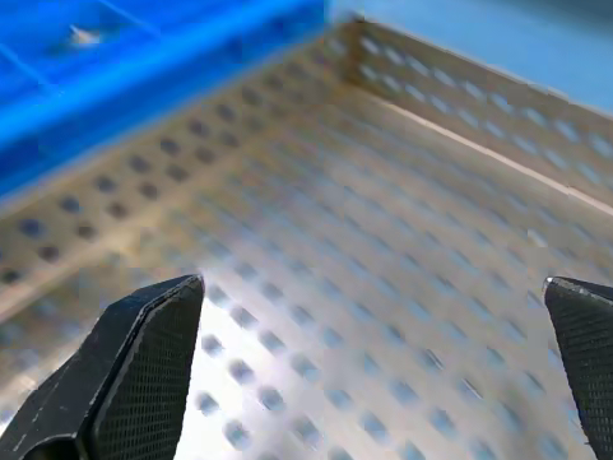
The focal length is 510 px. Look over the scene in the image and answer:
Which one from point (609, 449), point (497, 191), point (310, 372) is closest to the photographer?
point (609, 449)

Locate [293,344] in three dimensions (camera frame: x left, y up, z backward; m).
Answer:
(0.005, -0.041, -0.176)

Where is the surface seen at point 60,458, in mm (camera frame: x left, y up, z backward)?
(29, -26, -57)

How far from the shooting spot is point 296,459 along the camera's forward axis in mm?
149

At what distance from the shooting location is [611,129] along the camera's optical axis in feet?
0.660

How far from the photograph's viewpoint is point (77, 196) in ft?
0.596

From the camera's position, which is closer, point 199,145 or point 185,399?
point 185,399

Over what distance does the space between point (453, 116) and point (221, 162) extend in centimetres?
11.7

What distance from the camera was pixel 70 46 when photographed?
26.6 cm

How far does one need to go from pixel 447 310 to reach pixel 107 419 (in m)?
0.147

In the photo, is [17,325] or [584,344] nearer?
[584,344]

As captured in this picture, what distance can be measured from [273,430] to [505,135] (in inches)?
6.68

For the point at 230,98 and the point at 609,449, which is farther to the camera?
the point at 230,98

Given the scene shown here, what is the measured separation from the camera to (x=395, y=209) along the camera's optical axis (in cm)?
22.0

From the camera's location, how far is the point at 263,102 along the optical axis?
23.2cm

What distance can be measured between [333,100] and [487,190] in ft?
0.307

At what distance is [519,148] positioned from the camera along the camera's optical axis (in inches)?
9.15

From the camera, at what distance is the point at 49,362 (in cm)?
17.1

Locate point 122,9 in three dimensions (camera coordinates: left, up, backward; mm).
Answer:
(102, 122, -279)

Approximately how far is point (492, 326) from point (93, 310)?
0.148 meters

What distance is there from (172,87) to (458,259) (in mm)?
133

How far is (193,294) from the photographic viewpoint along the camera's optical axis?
0.322ft

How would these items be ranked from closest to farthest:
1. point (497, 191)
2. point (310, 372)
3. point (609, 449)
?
point (609, 449) → point (310, 372) → point (497, 191)
